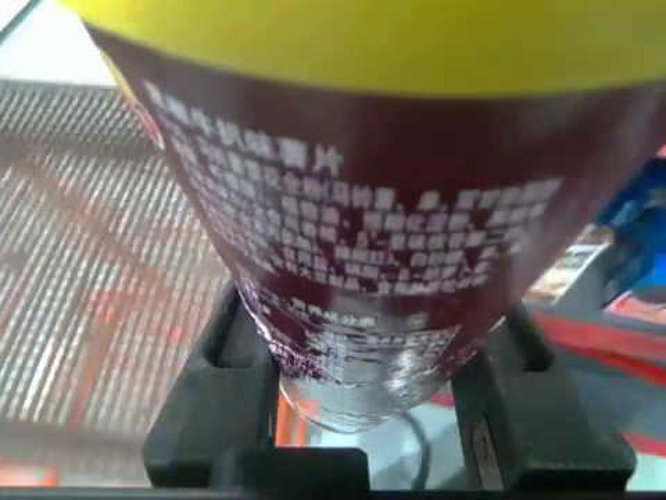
Say the depth of pixel (151, 235).
17.4 inches

how far apart pixel (7, 163) and pixel (151, 235)
7.4 inches

What's the z-distance of pixel (15, 427) from the camera?
14.0 inches

